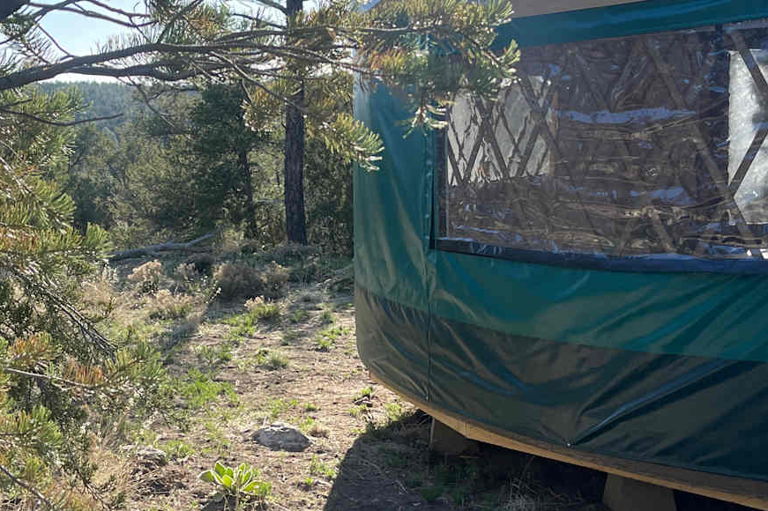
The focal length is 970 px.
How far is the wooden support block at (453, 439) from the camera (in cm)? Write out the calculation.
Edges: (429, 427), (476, 452)
True size ≈ 24.8 cm
Size in the image = √((476 - 429)² + (452 - 427)²) = 53 px
Depth = focal length × true size / size in the image = 970 × 24.8 / 53 = 453.9 cm
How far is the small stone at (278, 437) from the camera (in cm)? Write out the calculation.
Edges: (251, 435), (311, 440)
True size ≈ 30.2 cm
Size in the image = √((311 - 251)² + (440 - 435)²) = 60 px
Depth = focal length × true size / size in the image = 970 × 30.2 / 60 = 488.2 cm
